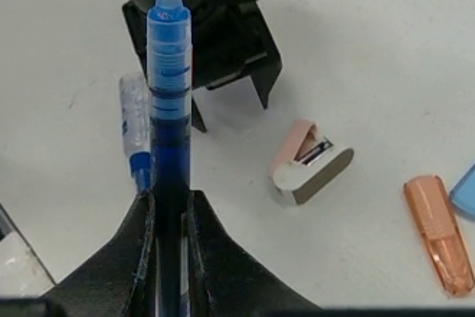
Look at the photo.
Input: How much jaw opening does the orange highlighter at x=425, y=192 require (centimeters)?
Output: Probably around 2.4 centimeters.
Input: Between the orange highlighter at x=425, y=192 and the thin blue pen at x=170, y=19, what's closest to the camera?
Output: The thin blue pen is the nearer one.
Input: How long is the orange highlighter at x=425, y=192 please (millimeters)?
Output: My estimate is 85 millimeters.
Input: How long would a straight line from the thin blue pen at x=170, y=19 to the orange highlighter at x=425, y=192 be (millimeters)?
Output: The distance is about 343 millimeters.
